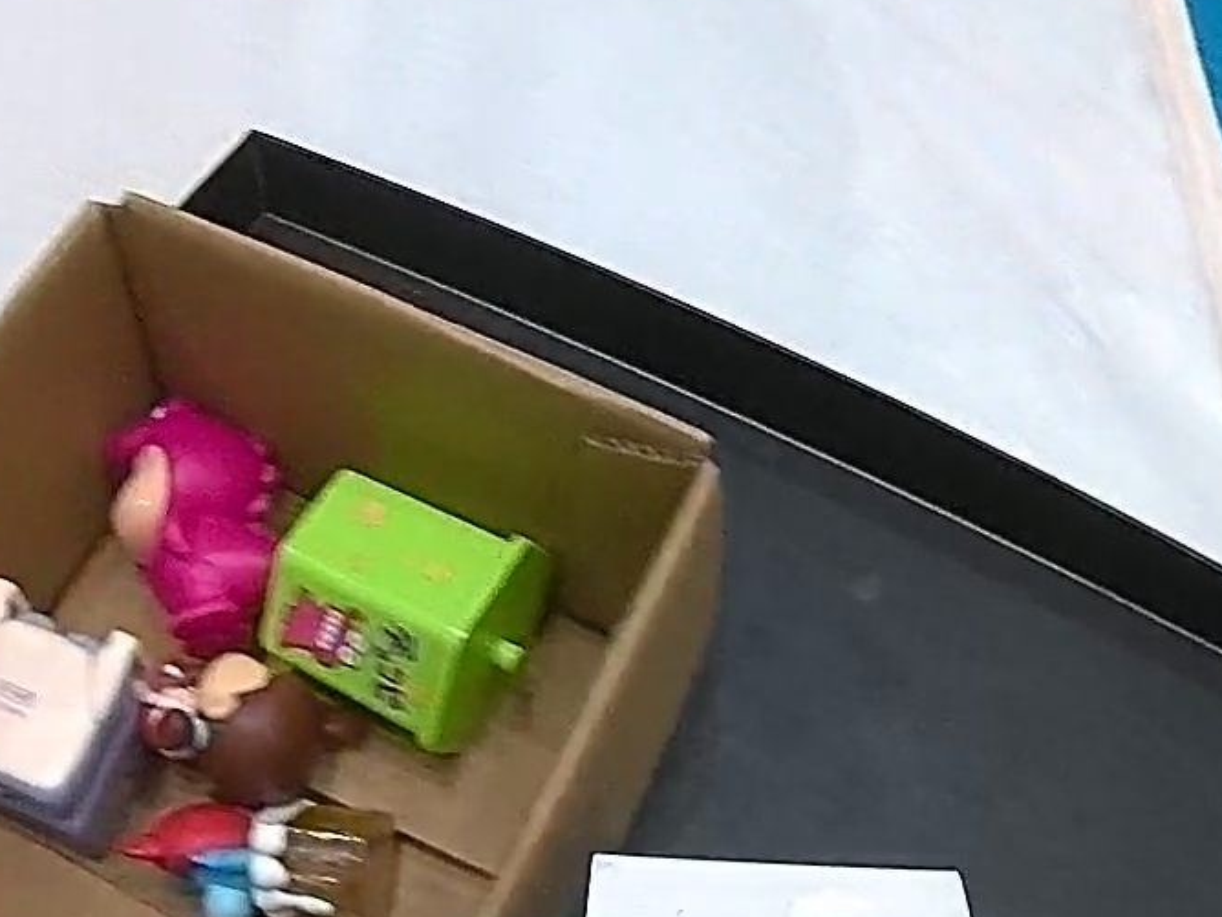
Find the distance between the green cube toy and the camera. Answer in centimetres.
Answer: 29.2 cm
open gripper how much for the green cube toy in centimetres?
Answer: 6.1 cm
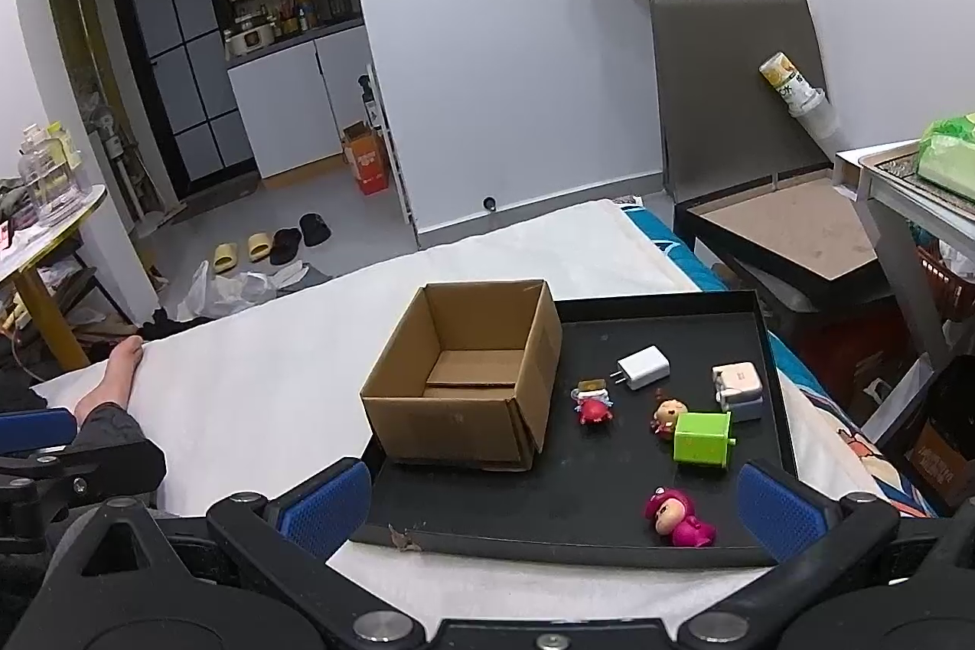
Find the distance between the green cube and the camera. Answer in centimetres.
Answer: 49.6 cm
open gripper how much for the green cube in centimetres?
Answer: 5.5 cm
